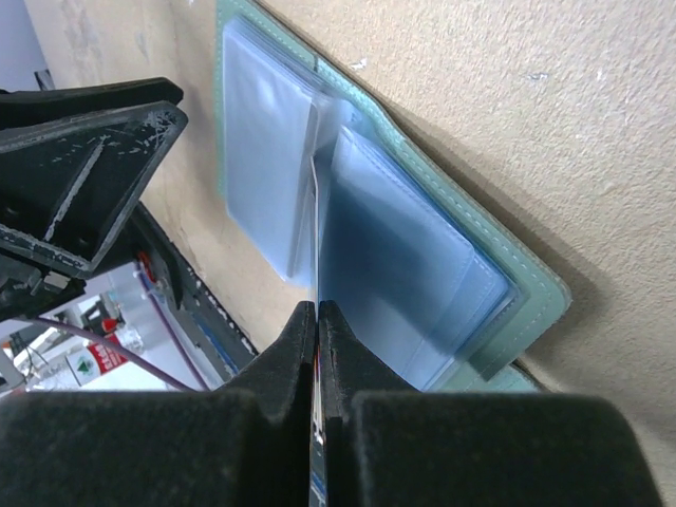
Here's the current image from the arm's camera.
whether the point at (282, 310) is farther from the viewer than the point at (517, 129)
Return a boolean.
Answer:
true
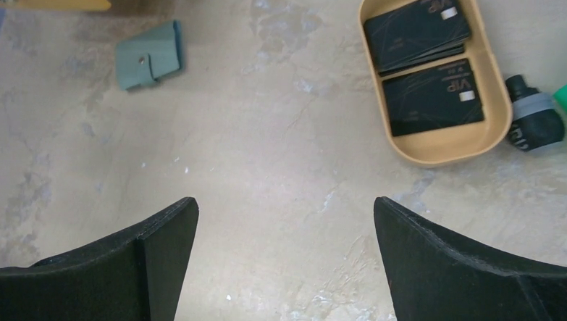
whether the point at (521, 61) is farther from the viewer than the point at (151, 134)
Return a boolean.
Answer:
false
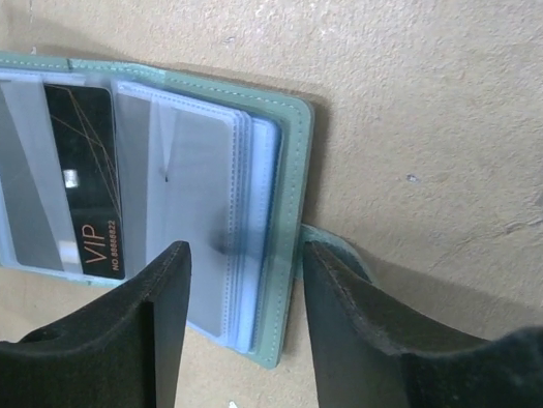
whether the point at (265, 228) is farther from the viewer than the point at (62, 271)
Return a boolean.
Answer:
false
